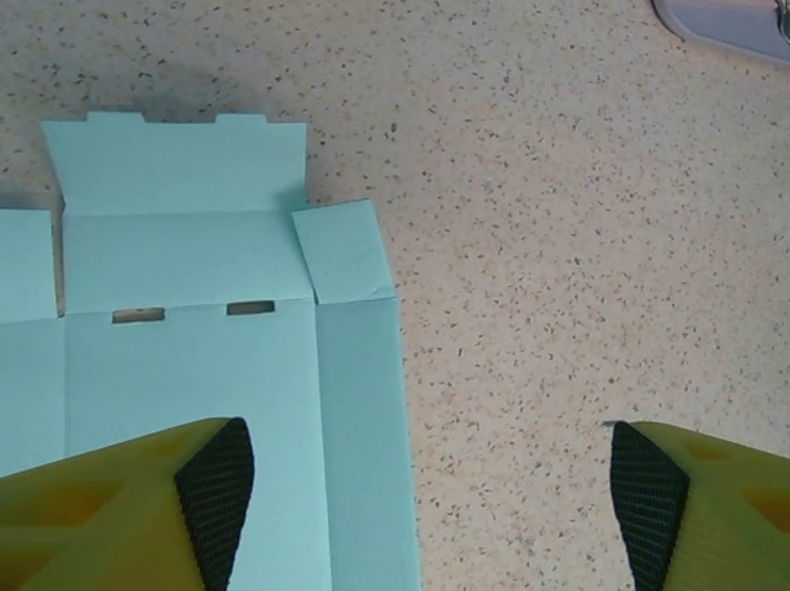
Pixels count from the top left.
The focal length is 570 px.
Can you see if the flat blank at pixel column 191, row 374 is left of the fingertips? yep
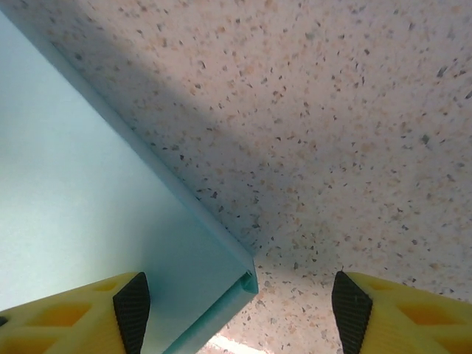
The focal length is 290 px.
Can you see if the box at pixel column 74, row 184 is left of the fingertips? yep
